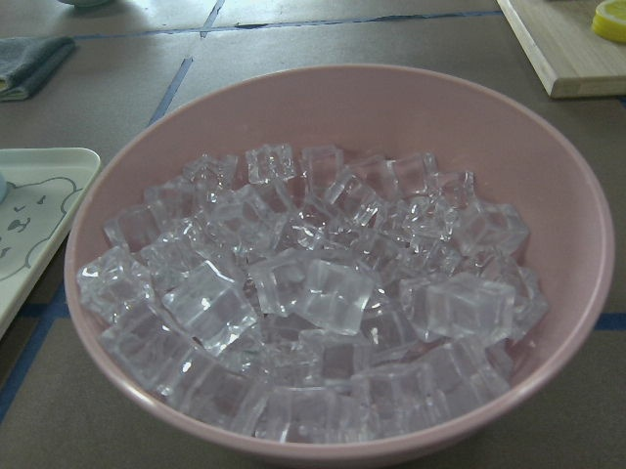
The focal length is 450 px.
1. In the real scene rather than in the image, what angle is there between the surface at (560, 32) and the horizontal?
1 deg
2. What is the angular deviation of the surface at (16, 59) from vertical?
86 deg
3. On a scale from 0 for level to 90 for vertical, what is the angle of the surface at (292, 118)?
67 deg
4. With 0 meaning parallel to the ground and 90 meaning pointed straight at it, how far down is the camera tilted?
46 deg
